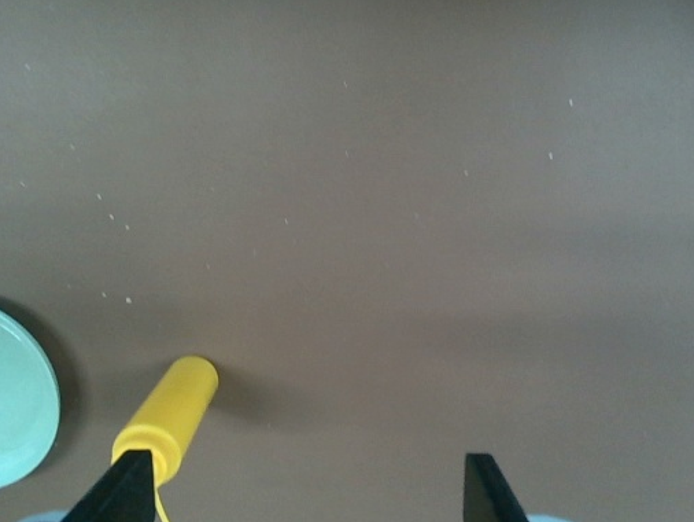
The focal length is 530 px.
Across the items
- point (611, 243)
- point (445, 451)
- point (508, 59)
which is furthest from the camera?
point (445, 451)

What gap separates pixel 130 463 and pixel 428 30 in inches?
15.78

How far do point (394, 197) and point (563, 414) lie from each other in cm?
26.3

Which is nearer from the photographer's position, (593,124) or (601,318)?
(593,124)

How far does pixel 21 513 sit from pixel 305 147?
473 mm

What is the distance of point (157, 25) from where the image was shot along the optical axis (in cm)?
43.6

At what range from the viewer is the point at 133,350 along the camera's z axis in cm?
49.7

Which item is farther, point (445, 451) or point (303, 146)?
point (445, 451)

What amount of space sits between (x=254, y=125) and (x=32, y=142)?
0.19 meters

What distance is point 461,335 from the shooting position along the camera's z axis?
486 mm

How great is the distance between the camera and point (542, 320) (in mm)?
482

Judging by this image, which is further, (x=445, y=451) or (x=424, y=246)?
(x=445, y=451)

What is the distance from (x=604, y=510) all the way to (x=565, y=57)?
434 millimetres

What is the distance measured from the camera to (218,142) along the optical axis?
1.493ft

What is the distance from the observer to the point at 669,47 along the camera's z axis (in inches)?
17.05

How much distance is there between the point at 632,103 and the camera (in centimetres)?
44.2

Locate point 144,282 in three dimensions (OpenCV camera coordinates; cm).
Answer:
(-18.4, 2.0, 48.2)

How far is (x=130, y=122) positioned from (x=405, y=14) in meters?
0.25

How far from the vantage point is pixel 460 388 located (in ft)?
1.63

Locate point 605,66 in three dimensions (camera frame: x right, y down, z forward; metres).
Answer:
(0.213, -0.160, 0.437)

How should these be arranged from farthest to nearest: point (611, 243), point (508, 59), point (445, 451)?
point (445, 451), point (611, 243), point (508, 59)

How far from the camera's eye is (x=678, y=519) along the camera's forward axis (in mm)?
524

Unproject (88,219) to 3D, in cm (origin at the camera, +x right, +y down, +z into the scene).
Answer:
(-23.0, -3.7, 47.1)
